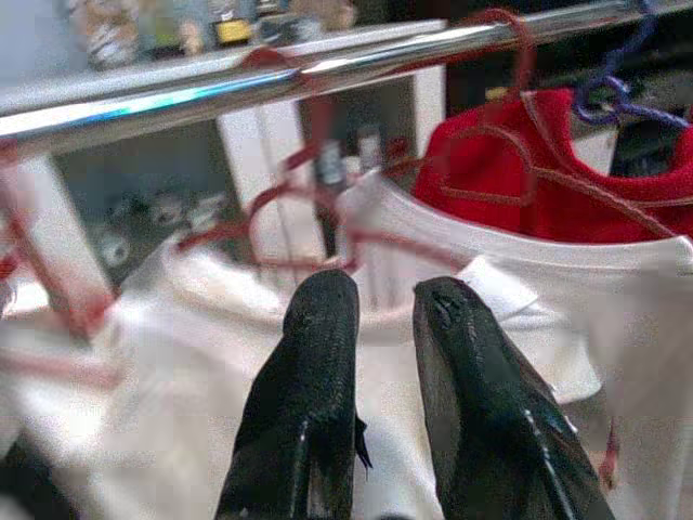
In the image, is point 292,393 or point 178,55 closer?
point 292,393

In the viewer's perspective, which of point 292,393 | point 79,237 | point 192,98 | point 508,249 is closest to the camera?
point 292,393

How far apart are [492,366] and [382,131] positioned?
2.821ft

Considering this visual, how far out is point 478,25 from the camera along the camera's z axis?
0.916ft

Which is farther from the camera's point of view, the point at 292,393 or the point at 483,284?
the point at 483,284

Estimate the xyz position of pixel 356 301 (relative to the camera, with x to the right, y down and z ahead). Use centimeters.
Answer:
(0.1, 0.8, 8.4)

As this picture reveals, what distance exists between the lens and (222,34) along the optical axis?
84.7cm

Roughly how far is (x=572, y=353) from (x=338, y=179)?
68.3 cm

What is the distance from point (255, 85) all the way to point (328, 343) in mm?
180

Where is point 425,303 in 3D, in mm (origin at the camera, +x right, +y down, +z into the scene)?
(13, 8, 80)

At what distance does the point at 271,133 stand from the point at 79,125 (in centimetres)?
58.8

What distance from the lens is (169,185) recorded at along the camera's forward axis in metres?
0.826

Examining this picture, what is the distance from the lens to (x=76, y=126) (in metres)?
0.181

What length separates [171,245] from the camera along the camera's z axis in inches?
11.30

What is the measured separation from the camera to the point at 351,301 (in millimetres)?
81

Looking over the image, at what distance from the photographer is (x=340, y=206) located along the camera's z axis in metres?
0.424

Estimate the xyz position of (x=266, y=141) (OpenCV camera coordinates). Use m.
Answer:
(-0.144, -0.201, 0.749)

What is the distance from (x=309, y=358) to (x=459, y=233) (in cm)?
28.9

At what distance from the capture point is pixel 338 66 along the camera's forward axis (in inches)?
9.16

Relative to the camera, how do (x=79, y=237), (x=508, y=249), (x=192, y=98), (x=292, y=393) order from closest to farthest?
(x=292, y=393) → (x=192, y=98) → (x=508, y=249) → (x=79, y=237)

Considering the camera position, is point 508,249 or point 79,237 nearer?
point 508,249

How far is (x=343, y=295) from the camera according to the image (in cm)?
8.1

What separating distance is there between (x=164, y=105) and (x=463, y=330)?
7.06 inches
